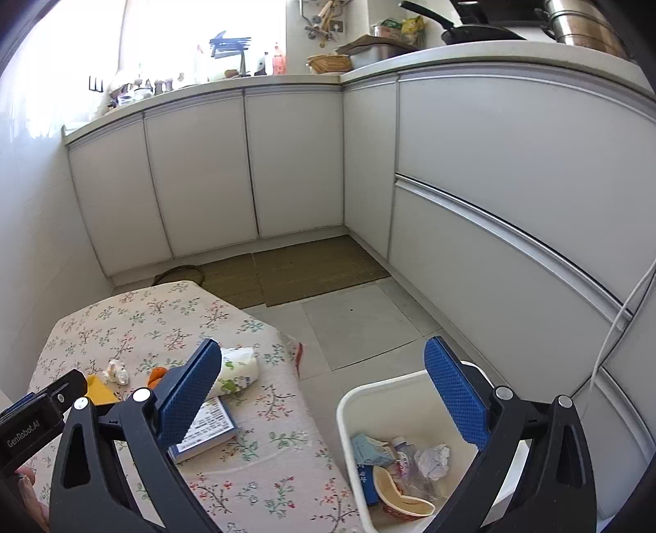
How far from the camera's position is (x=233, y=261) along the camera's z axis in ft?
3.565

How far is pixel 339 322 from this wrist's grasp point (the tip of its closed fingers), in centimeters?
66.3

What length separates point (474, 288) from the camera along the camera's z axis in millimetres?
517

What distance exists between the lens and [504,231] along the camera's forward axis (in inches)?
16.03

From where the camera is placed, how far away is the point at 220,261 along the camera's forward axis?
1089 millimetres

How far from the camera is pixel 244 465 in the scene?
0.215 m

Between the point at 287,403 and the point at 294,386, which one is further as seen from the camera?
the point at 294,386

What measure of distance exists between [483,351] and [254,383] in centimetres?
52.7

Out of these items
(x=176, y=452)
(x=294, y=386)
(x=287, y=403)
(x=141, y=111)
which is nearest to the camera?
(x=176, y=452)

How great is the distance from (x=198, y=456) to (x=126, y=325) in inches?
12.45

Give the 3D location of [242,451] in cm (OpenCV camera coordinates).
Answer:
(-9.4, 21.0, 22.9)

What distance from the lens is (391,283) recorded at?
36.64 inches

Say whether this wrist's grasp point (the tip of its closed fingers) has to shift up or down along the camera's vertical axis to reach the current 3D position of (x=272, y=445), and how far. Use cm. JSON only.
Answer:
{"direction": "down", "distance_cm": 16.6}

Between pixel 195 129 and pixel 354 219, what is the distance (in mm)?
759

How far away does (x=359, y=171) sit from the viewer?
92.8 centimetres

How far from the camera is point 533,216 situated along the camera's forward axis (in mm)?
331

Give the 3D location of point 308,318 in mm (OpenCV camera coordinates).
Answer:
(-48, 149, 795)

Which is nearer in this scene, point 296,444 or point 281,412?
point 296,444

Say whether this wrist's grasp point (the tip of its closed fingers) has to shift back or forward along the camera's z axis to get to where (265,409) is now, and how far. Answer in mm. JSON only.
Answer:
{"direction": "forward", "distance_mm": 152}

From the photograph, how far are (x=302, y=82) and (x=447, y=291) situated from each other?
0.900 meters

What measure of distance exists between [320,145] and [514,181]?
2.598 feet

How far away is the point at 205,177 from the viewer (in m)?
0.860

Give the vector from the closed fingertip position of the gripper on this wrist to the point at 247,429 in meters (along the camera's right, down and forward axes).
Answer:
(-0.094, 0.156, 0.127)

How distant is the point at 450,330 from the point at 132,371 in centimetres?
78.9

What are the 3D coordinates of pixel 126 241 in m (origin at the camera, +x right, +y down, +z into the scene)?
(-0.847, -0.130, 0.846)

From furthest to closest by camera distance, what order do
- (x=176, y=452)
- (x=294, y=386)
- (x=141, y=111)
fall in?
(x=141, y=111) → (x=294, y=386) → (x=176, y=452)

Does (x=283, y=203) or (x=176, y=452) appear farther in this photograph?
(x=283, y=203)
